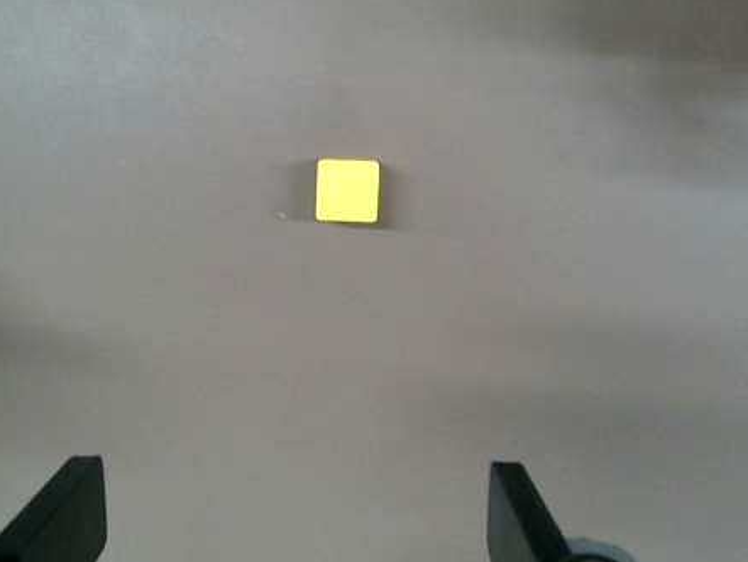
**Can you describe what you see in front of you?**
I see a plain grey surface with a small yellow block resting on it, above the middle of the view. Two dark gripper fingers reach in from the bottom edge, and part of a rounded grey shape shows beside the right one.

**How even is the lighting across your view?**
The lighting is uneven, with soft shadows darkening parts of the surface.

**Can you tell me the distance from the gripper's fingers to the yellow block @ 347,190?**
roughly 37.8 centimeters

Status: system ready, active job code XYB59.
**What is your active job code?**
My active job code is XYB59.

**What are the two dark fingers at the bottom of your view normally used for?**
Gripping and picking up objects.

